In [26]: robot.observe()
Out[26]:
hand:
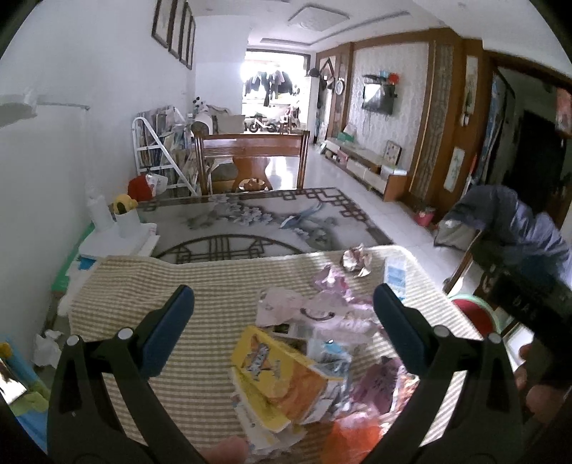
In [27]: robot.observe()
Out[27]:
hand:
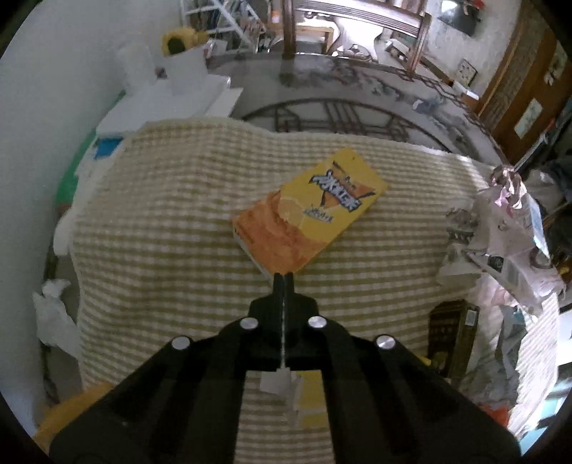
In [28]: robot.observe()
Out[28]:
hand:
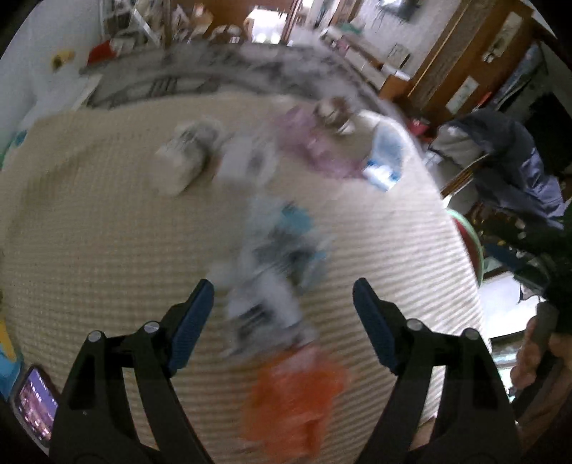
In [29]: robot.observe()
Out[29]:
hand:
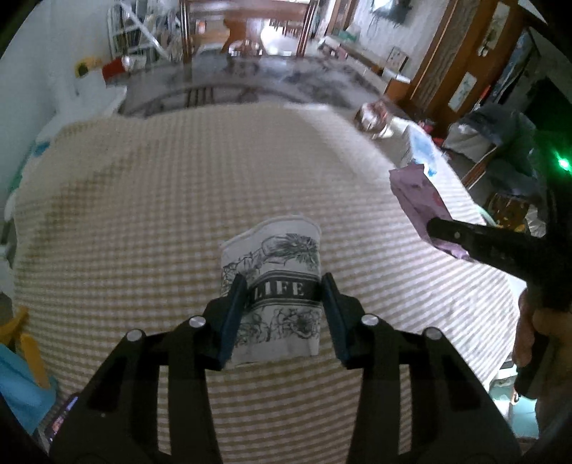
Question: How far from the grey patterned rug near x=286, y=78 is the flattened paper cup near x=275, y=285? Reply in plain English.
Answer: A straight line from the flattened paper cup near x=275, y=285 to the grey patterned rug near x=286, y=78 would be 0.47 metres long.

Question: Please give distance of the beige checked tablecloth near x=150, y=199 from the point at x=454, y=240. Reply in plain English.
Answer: Taking depth into account, the beige checked tablecloth near x=150, y=199 and the point at x=454, y=240 are 0.30 metres apart.

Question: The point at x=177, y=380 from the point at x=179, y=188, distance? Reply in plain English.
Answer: The estimated distance from the point at x=179, y=188 to the point at x=177, y=380 is 0.21 metres.

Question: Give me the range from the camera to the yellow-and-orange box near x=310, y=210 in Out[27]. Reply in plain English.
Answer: The range from the camera to the yellow-and-orange box near x=310, y=210 in Out[27] is 0.17 metres.

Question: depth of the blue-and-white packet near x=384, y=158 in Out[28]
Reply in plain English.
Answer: Seen from the camera, the blue-and-white packet near x=384, y=158 in Out[28] lies at a depth of 0.26 metres.

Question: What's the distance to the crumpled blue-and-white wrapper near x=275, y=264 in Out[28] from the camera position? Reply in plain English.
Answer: From the lens, the crumpled blue-and-white wrapper near x=275, y=264 in Out[28] is about 0.17 metres away.

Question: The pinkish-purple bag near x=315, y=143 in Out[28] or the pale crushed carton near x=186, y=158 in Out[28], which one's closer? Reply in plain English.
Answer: Weighing the pale crushed carton near x=186, y=158 in Out[28] against the pinkish-purple bag near x=315, y=143 in Out[28] for camera distance, the nearer is the pale crushed carton.

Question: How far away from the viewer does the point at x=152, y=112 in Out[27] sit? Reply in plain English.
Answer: Measured from the camera, the point at x=152, y=112 in Out[27] is 0.23 metres away.

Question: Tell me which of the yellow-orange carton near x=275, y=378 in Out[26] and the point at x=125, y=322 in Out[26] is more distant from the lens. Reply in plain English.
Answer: In terms of distance to the camera, between the yellow-orange carton near x=275, y=378 in Out[26] and the point at x=125, y=322 in Out[26] the larger belongs to the point at x=125, y=322 in Out[26].

